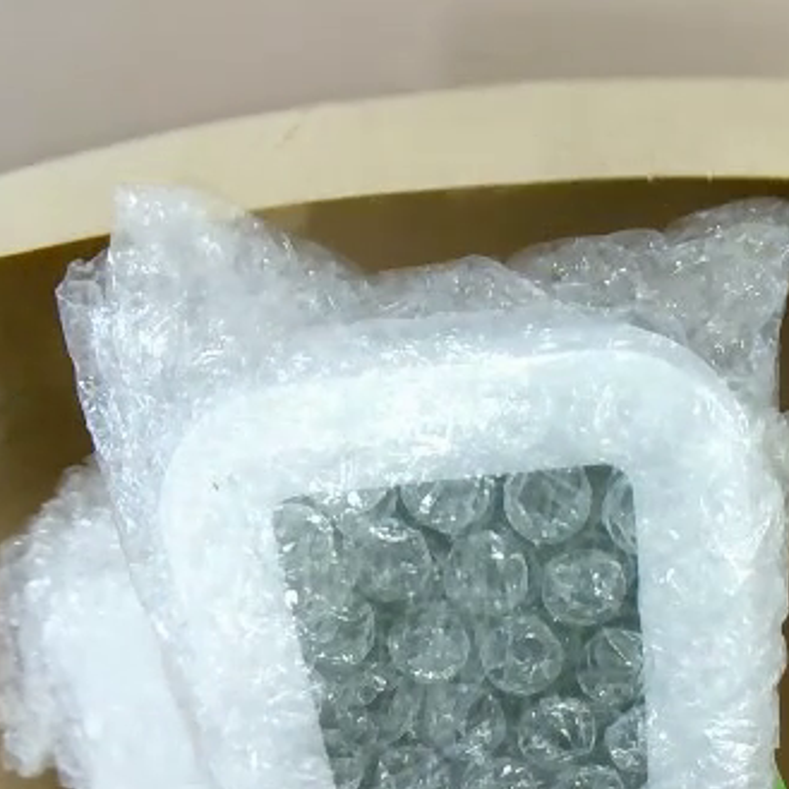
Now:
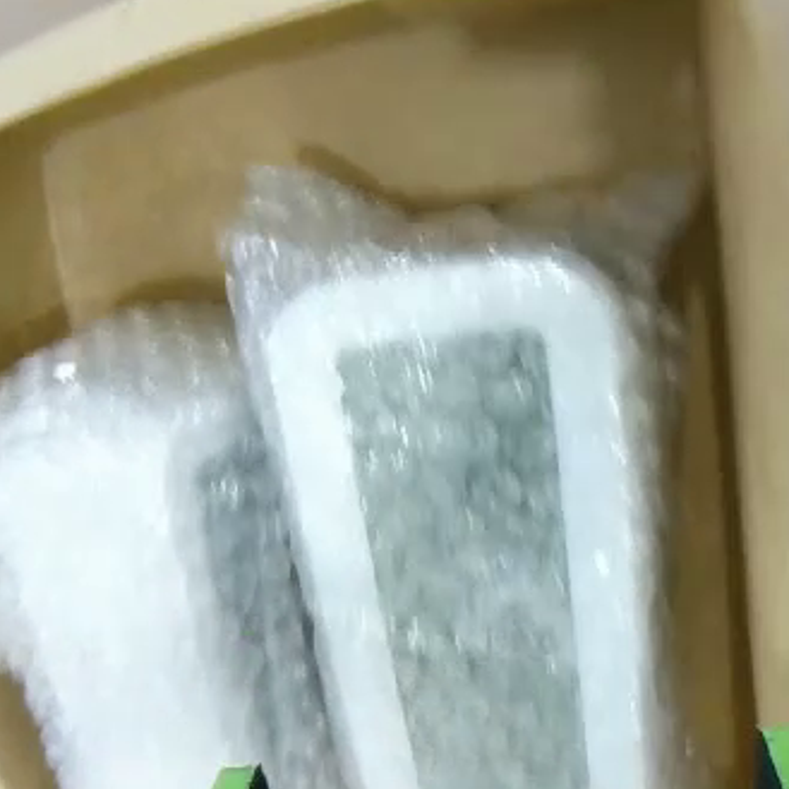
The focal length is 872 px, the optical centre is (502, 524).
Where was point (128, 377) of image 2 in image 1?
hidden
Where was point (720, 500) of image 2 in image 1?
hidden
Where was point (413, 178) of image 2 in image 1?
hidden
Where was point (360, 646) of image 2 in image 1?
hidden
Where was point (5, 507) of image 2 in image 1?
[79, 622]
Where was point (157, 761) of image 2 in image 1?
out of view
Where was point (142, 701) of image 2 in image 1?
out of view
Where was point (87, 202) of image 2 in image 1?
hidden
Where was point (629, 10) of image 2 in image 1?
hidden
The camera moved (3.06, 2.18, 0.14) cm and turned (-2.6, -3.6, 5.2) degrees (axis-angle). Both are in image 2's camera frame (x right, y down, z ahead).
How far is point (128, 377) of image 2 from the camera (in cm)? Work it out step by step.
Match in image 1: hidden, so can't triangulate
Depth by eye ≈ 16.2 cm
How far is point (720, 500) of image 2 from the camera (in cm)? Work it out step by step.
Match in image 1: hidden, so can't triangulate
Depth by eye ≈ 21.2 cm
